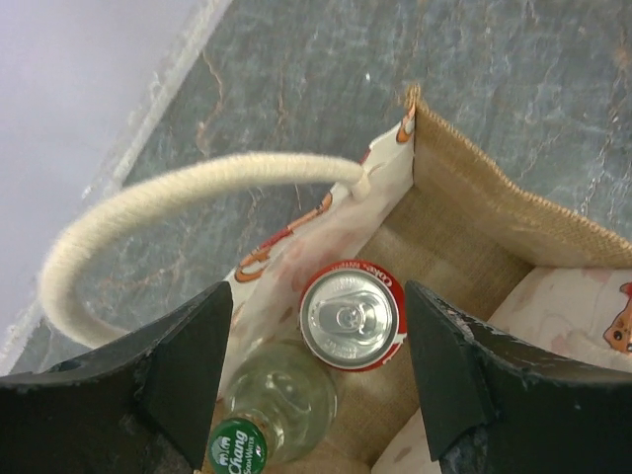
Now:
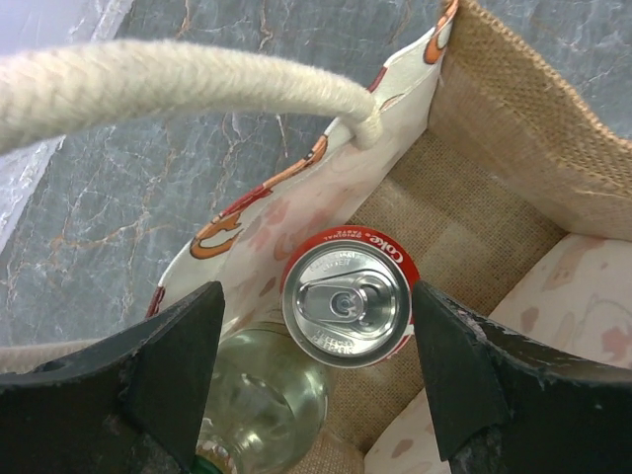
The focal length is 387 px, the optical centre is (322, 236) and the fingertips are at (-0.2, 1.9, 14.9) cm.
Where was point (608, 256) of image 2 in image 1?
[555, 279]
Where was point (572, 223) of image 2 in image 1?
[530, 256]
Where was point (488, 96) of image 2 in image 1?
[445, 164]
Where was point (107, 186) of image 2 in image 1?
[150, 235]
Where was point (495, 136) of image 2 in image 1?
[457, 191]
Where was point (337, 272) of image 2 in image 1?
[342, 293]
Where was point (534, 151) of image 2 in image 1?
[481, 201]
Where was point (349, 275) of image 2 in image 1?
[351, 296]
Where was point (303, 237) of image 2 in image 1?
[315, 271]
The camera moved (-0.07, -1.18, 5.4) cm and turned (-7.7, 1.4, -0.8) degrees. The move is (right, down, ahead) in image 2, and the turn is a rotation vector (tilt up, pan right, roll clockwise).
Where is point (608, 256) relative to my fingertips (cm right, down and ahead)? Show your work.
Match in image 1: (555, 279)
Lens distortion: small
Without the rotation = (555, 279) rotated by (7.7, -1.4, 0.8) degrees = (541, 230)
Disparity in x = 541 − 608 = -67 px
Pixels from centre = 541 − 322 = 219 px
Depth = (focal length × move right − pixels from centre × move ahead) / disparity = (387 × (-0.07) − 219 × 5.4) / (-67) = (-27.09 − 1182.6) / (-67) = -1209.69 / (-67) = 18.1 cm
Right of the camera ≈ 13.6 cm
Down from the camera ≈ 1.0 cm
Offset = (right, down, depth) − fingertips = (13.6, 1.0, 18.1) − (-0.2, 1.9, 14.9) = (13.8, -0.9, 3.2) cm
Between the fingers? no
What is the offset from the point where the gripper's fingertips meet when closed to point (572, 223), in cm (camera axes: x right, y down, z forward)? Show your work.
Match in image 1: (530, 256)
Lens distortion: small
Without the rotation = (530, 256) rotated by (7.7, -1.4, 0.8) degrees = (518, 207)
Disparity in x = 518 − 572 = -54 px
Pixels from centre = 518 − 322 = 196 px
Depth = (focal length × move right − pixels from centre × move ahead) / disparity = (387 × (-0.07) − 196 × 5.4) / (-54) = (-27.09 − 1058.4) / (-54) = -1085.49 / (-54) = 20.1 cm
Right of the camera ≈ 13.1 cm
Down from the camera ≈ -0.7 cm
Offset = (right, down, depth) − fingertips = (13.1, -0.7, 20.1) − (-0.2, 1.9, 14.9) = (13.3, -2.6, 5.2) cm
Between the fingers? no
